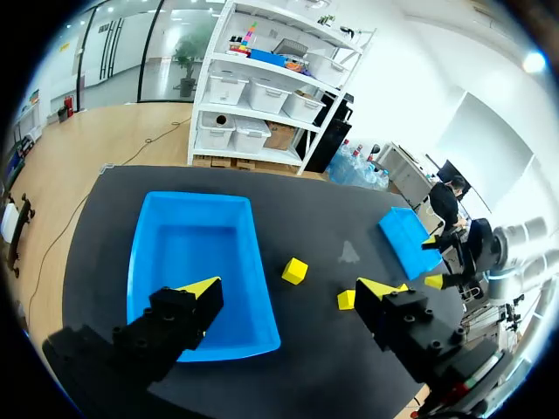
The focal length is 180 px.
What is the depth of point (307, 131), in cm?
182.5
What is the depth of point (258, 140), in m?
1.464
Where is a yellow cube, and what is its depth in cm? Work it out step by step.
Location: (293, 274)
Endpoints: (285, 266), (304, 276)
Size in pixels = √((304 − 285)² + (276 − 266)²) = 21 px
Physical size ≈ 3.5 cm
Distance = focal length × physical size / size in pixels = 180 × 3.5 / 21 = 30.0 cm
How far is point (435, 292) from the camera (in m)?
0.438
